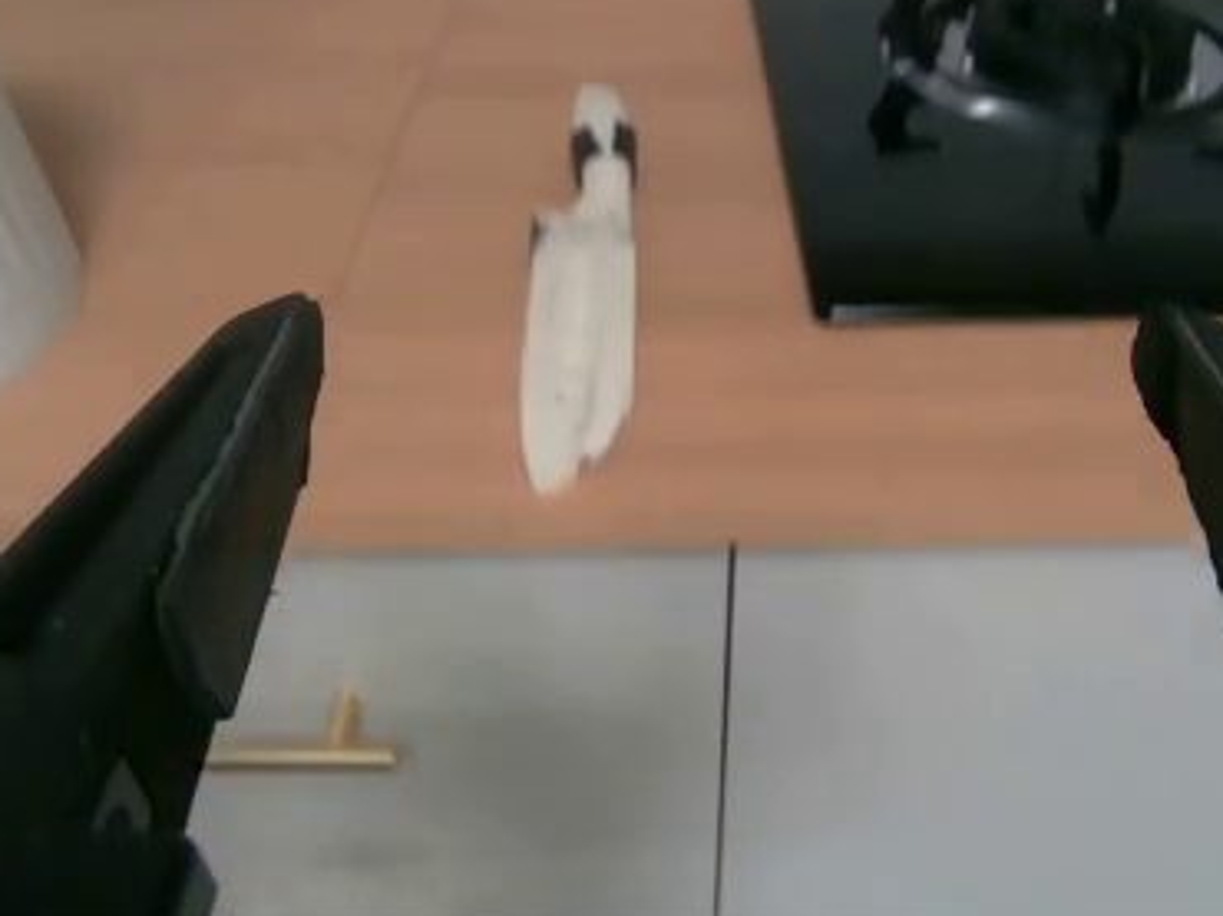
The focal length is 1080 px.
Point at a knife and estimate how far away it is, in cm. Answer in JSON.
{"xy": [573, 345], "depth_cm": 37.2}
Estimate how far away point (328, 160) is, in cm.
48.8
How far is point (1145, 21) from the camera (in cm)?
56.8
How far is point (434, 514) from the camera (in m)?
0.355
